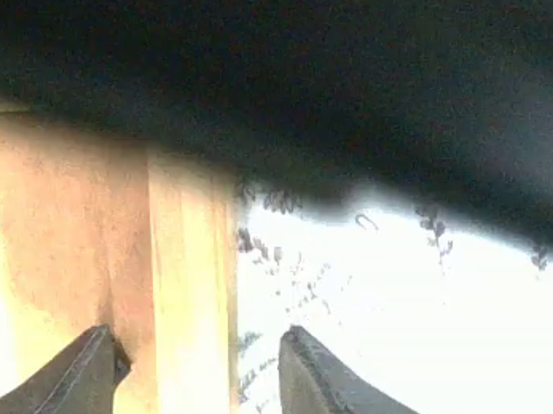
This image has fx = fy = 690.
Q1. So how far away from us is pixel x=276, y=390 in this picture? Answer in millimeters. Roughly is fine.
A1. about 153 millimetres

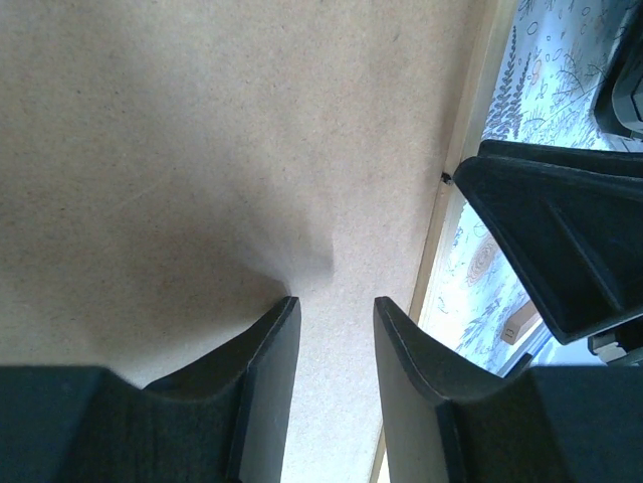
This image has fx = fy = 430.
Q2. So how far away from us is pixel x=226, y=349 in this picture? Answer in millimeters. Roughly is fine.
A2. about 94 millimetres

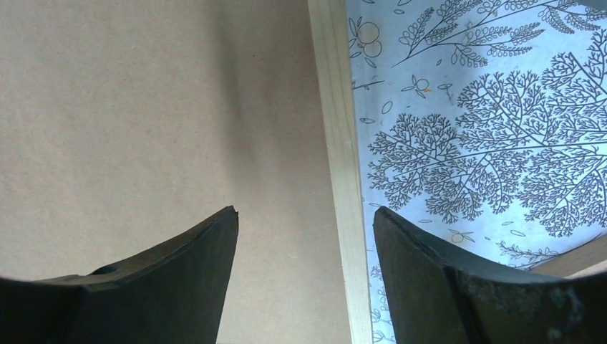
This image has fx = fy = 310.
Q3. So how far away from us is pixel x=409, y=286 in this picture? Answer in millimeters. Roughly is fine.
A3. about 97 millimetres

